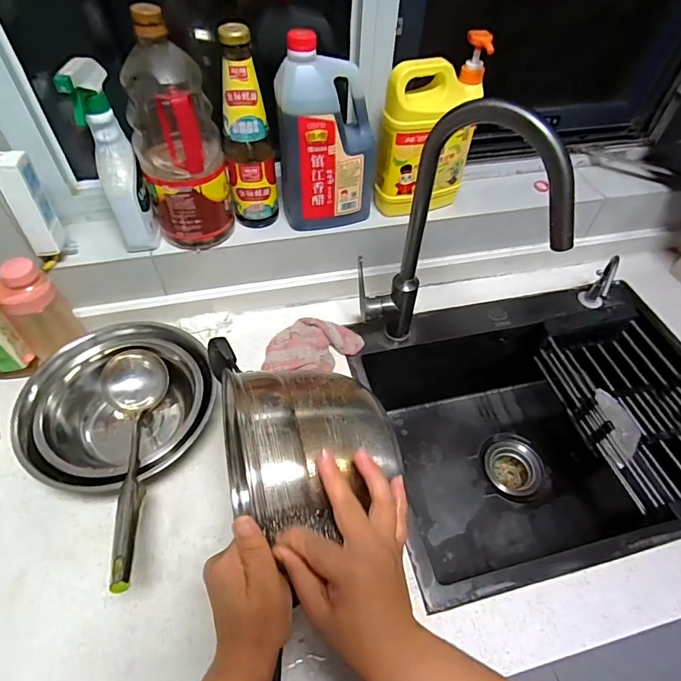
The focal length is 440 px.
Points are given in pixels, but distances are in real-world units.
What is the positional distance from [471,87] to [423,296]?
330mm

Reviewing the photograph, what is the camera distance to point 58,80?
479mm

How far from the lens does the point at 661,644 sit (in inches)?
44.48

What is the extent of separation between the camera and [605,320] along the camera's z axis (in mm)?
780

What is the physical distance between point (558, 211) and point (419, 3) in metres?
0.436

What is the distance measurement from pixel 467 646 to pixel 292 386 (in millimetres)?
356

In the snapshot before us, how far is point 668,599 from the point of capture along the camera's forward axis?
52.8 cm

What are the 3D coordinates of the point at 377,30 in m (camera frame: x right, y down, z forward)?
(0.051, -0.428, 0.609)

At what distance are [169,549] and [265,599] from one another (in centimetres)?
27.7

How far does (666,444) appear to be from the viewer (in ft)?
2.385

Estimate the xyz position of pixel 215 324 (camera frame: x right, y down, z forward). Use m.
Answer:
(-0.204, -0.025, 0.722)

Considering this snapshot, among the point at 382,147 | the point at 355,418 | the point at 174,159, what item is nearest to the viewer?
the point at 355,418

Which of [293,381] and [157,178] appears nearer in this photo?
[293,381]

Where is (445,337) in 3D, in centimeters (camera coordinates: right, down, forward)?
(18.6, -0.6, 78.4)

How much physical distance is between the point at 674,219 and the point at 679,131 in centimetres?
18.0

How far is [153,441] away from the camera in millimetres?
645

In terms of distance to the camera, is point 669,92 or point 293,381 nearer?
point 293,381

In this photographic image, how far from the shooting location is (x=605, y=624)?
0.510 meters

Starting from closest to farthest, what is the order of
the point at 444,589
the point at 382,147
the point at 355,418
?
the point at 355,418 → the point at 444,589 → the point at 382,147

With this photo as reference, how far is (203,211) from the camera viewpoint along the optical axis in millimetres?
628

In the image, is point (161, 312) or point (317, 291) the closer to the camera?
point (161, 312)

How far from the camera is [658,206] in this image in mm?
825

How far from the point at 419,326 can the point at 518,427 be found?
0.382 m
